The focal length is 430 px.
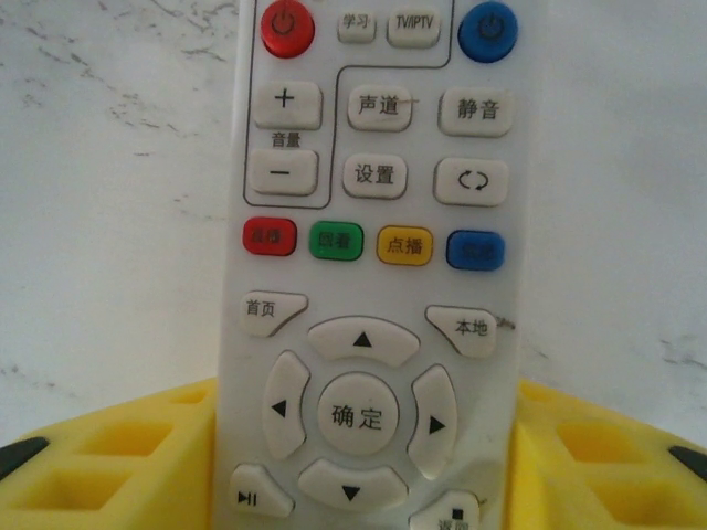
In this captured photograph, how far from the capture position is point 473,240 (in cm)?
6.4

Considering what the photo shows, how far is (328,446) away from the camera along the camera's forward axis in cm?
6.7

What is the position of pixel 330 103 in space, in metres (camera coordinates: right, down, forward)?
(-0.003, -0.024, 0.066)

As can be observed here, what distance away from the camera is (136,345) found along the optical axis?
0.105m

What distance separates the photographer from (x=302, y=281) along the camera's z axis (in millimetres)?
68

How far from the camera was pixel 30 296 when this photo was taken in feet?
0.340

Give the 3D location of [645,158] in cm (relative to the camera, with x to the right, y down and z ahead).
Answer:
(7.5, -2.7, 10.9)

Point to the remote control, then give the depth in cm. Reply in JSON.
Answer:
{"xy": [376, 209], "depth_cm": 6.6}

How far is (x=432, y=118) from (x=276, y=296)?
0.036m

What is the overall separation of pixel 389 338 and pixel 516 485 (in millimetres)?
28

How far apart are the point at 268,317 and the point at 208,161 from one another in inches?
2.10

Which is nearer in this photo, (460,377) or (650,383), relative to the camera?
(460,377)

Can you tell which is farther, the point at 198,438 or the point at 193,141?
the point at 193,141

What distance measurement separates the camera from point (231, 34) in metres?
0.103

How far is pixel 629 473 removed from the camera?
2.24 inches

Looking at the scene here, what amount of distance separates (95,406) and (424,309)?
0.292 feet

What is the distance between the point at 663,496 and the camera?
55 millimetres
